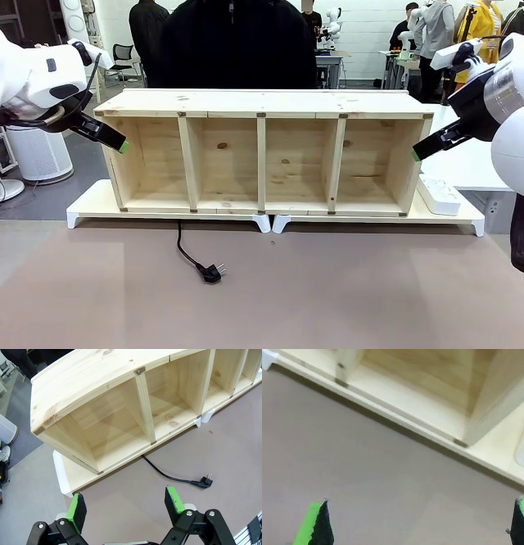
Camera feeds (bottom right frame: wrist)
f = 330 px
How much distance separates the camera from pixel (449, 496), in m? Maybe 0.502 m.
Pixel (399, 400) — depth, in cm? Looks like 46.8 cm.
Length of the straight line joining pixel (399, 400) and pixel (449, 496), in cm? 16.6 cm
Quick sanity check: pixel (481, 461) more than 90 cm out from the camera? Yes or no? No.
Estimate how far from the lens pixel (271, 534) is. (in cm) I'd estimate 43.9 cm.
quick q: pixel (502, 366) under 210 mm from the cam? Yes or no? No.
